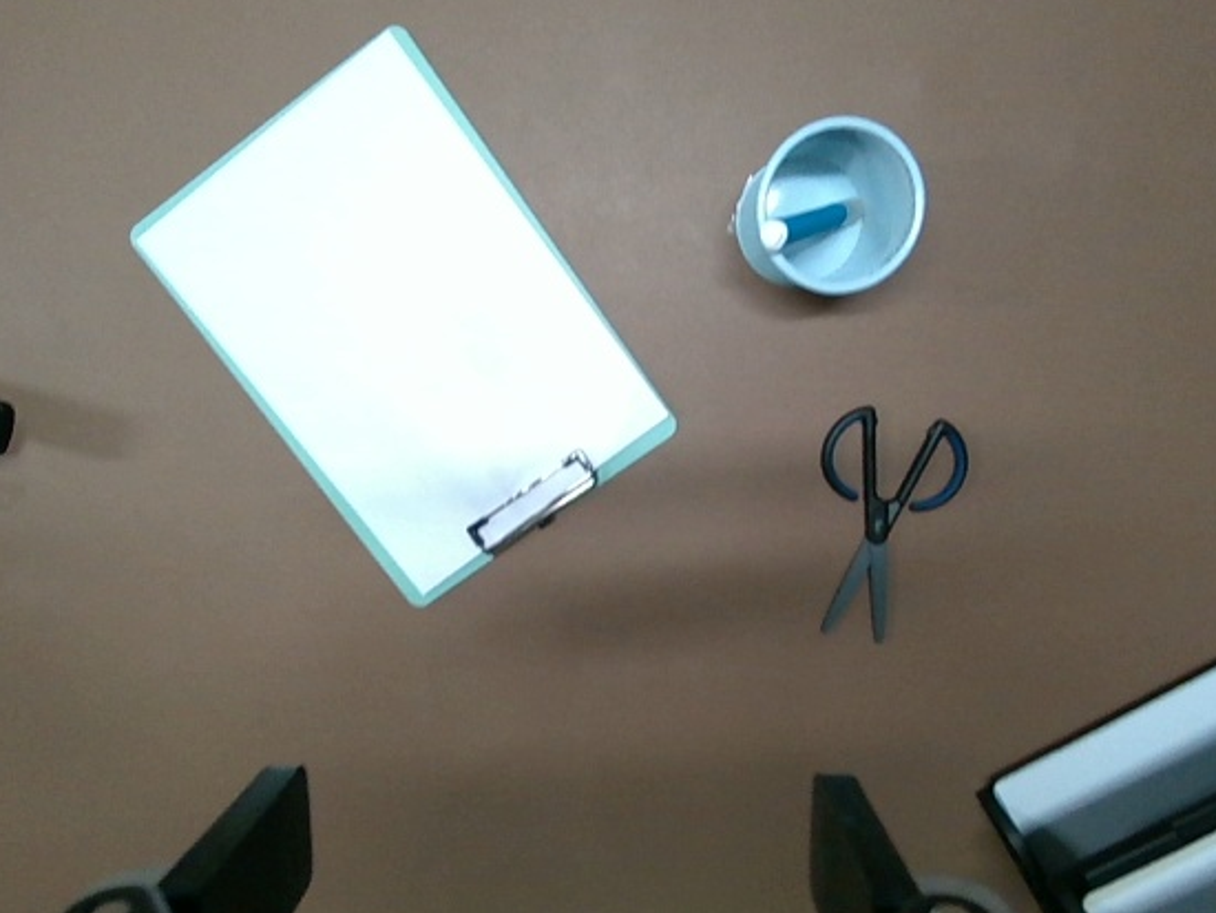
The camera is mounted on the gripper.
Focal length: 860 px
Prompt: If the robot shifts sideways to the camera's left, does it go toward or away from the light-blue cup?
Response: away from

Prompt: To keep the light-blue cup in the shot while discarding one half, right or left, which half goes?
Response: left

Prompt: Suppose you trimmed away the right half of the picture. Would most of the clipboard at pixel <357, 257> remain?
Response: yes

